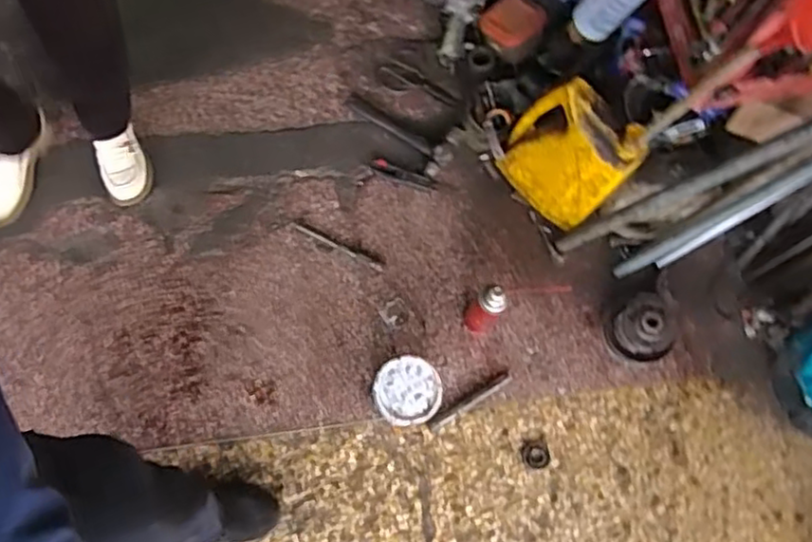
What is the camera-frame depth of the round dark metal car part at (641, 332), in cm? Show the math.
Edge pixels: (604, 328), (678, 328)
Real size parallel to the image plane ≈ 14.5 cm
Size in the image = 678 − 604 = 74 px
Focal length ≈ 660 px
Depth = focal length × real size ÷ size in the image = 660 × 14.5 ÷ 74 = 129.3 cm
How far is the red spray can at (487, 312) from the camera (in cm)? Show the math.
Edge pixels: (503, 288), (467, 329)
Real size parallel to the image plane ≈ 10.3 cm
Size in the image = √((503 − 467)² + (329 − 288)²) = 55 px
Depth = focal length × real size ÷ size in the image = 660 × 10.3 ÷ 55 = 123.6 cm
